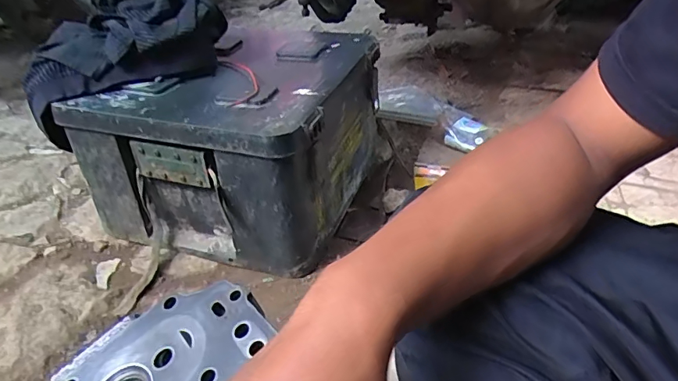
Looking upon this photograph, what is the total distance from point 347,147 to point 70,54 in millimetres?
392

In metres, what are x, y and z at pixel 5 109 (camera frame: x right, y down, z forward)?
(-0.797, -0.193, 1.136)

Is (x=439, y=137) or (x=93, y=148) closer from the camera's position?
(x=93, y=148)

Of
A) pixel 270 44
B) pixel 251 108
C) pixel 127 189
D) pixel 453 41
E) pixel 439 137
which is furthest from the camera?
pixel 453 41

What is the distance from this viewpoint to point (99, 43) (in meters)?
0.62

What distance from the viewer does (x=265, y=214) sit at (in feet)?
1.96

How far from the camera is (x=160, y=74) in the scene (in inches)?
24.60

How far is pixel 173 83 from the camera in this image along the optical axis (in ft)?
2.06

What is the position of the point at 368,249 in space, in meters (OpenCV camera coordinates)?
(0.017, 0.035, 0.281)

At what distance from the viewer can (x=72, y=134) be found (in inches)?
24.60

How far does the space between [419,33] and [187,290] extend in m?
1.32

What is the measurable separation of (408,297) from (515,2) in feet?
2.89

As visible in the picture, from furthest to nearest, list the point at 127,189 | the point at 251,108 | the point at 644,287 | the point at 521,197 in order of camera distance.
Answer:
the point at 127,189, the point at 251,108, the point at 644,287, the point at 521,197

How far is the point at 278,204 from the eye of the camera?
23.00 inches

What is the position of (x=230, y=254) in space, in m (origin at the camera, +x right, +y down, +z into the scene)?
(-0.153, 0.090, 0.671)

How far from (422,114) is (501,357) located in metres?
0.79

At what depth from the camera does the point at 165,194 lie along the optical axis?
660mm

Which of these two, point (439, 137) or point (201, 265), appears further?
point (439, 137)

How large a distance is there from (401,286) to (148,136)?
0.43 metres

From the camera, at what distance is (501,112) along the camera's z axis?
3.594 feet

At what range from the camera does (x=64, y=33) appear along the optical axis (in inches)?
24.22

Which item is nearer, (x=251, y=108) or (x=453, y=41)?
(x=251, y=108)

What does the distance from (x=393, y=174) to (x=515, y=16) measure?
435 millimetres
